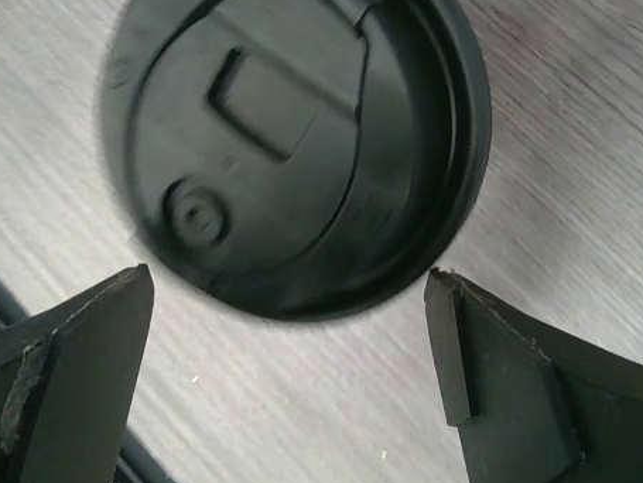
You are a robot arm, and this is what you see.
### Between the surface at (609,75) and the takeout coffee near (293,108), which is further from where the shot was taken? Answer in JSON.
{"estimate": "surface at (609,75)"}

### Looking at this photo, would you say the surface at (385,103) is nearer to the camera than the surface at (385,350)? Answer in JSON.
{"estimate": true}

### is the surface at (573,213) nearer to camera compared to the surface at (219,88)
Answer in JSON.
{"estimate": false}

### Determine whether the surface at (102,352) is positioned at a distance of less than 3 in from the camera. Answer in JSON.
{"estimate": false}

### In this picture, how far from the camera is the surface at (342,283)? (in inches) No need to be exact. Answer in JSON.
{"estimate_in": 4}

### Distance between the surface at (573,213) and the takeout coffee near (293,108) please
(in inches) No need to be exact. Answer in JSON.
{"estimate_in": 5}

